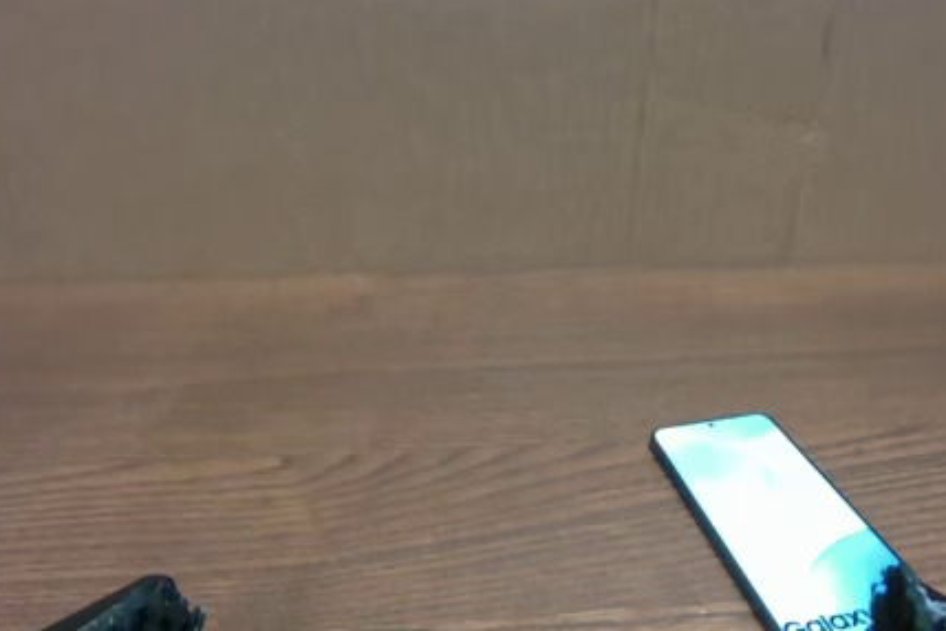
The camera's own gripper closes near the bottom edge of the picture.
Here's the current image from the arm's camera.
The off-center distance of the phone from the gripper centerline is 0.122 metres right.
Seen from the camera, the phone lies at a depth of 0.327 metres.
